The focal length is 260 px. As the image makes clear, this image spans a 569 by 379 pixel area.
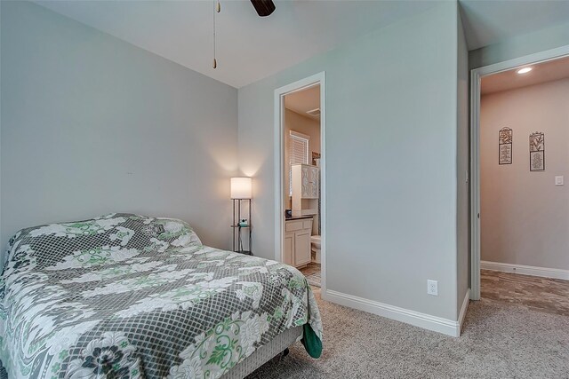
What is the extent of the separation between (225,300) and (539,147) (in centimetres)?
436

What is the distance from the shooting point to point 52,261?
176 centimetres

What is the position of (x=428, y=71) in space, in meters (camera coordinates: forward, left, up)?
(2.11, -1.16, 0.95)

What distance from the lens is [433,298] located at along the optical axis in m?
2.07

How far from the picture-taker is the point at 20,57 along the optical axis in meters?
1.96

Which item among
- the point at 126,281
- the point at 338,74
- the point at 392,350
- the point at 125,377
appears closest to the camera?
the point at 125,377

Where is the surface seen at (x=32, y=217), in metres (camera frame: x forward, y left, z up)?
(1.99, 1.90, -0.21)

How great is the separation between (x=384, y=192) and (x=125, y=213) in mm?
2361

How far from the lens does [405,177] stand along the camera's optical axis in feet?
7.28

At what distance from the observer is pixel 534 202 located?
3.47 meters

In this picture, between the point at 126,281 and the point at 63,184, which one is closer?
the point at 126,281

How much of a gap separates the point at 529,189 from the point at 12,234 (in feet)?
18.0

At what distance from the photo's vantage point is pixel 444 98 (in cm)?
203

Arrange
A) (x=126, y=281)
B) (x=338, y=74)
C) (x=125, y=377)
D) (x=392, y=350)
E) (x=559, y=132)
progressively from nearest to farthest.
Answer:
(x=125, y=377) < (x=126, y=281) < (x=392, y=350) < (x=338, y=74) < (x=559, y=132)

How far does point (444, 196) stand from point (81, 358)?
2.26 meters

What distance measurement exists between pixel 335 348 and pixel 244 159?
245 centimetres

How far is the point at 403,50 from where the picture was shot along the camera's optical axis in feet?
7.38

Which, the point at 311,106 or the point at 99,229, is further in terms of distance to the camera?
the point at 311,106

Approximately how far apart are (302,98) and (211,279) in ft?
10.0

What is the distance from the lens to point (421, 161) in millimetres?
2143

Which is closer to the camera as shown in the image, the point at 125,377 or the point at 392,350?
the point at 125,377

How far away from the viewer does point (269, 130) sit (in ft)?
10.6

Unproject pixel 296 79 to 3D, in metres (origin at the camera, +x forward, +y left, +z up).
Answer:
(2.99, -0.14, 1.25)
